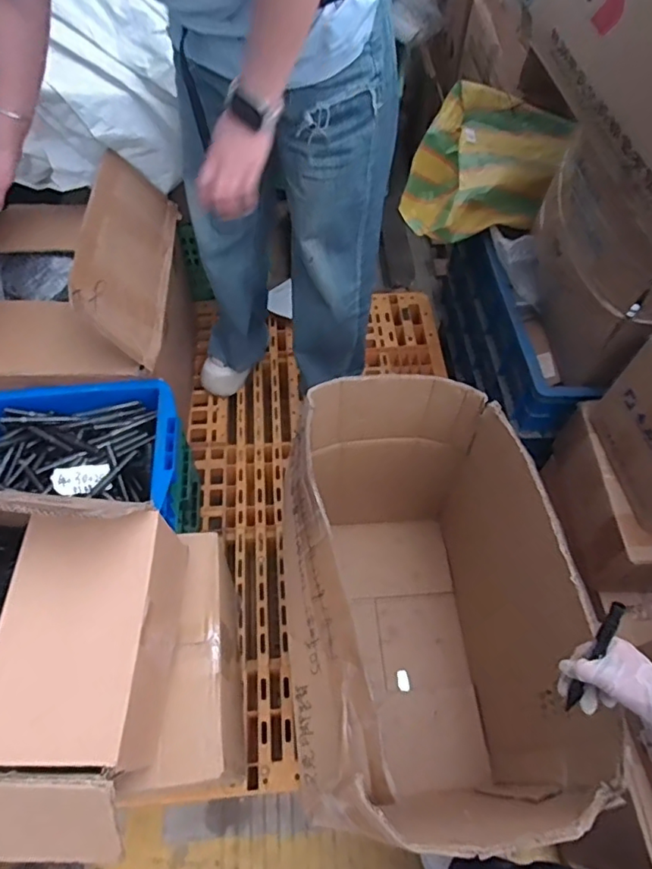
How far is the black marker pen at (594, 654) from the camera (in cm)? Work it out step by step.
Edge pixels: (622, 602), (565, 710)
Physical span across the line of sight ≈ 12.4 cm
Apparent span = √((622 - 565)² + (710 - 602)²) = 122 px
Focal length ≈ 550 px
Distance from the camera = focal length × physical span / apparent span = 550 × 12.4 / 122 = 55.9 cm
